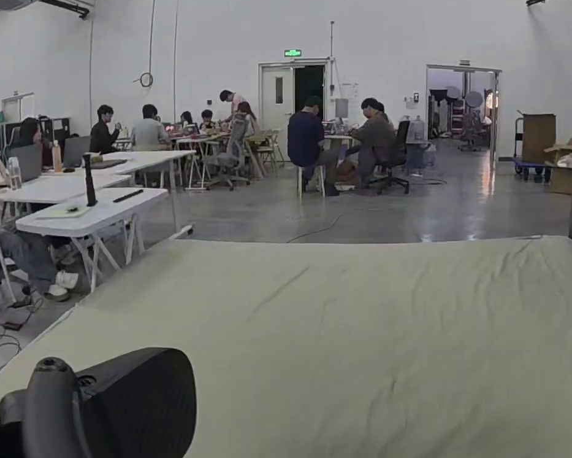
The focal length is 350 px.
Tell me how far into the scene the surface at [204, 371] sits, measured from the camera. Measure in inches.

Around 32.2 in

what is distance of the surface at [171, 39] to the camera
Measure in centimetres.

Around 682.3 cm

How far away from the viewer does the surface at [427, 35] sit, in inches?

Around 230.5 in

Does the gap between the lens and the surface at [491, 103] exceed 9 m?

No

